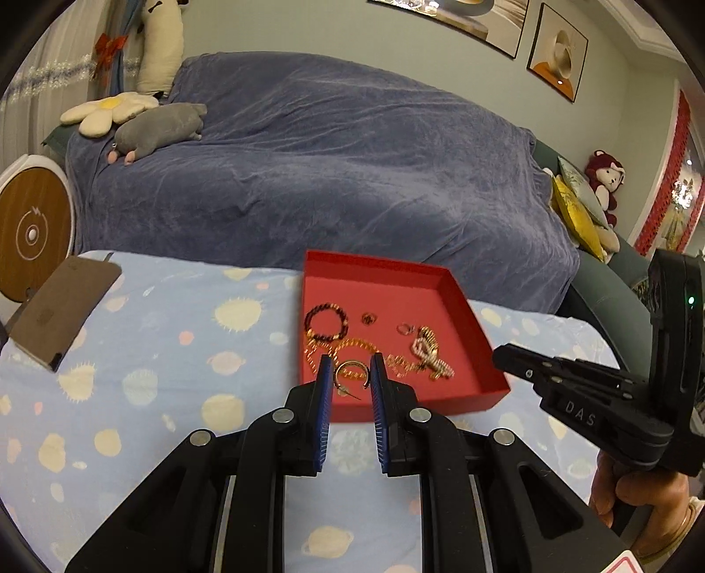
[request] Where along the depth axis is pixel (174,164), counting from the camera?
[reply] As far as I can tell, pixel (174,164) is 26.8 inches from the camera.
[request] Where along the depth axis is pixel (493,376), counting from the camera?
[reply] As far as I can tell, pixel (493,376) is 12.0 inches from the camera.
[request] Where along the depth axis is pixel (377,251), counting from the camera?
[reply] As far as I can tell, pixel (377,251) is 32.9 inches from the camera.
[request] Where along the depth axis is pixel (400,130), counting from the camera?
[reply] As far as I can tell, pixel (400,130) is 40.3 inches from the camera.
[request] Where along the depth axis is pixel (461,182), counting from the camera?
[reply] As far as I can tell, pixel (461,182) is 41.8 inches from the camera.
[request] Where along the depth axis is pixel (485,80), counting from the camera?
[reply] As far as I can tell, pixel (485,80) is 43.1 inches from the camera.
[request] From the camera, how far is pixel (361,274)?
[reply] The z-distance from the camera to pixel (361,274) is 16.9 inches.
[request] How far is it from pixel (461,182) over to pixel (485,80)?
[reply] Pixel (461,182) and pixel (485,80) are 32.8 inches apart.
